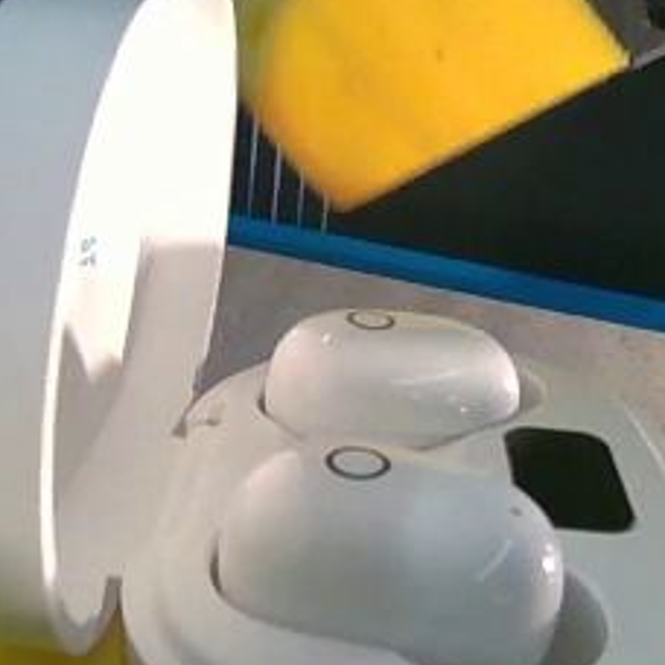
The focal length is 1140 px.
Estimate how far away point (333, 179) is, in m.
0.116
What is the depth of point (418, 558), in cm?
6.5
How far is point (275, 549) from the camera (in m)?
0.066
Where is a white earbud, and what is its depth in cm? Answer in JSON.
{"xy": [360, 541], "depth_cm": 6.5}
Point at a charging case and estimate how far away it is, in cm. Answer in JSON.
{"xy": [53, 202], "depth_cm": 5.3}
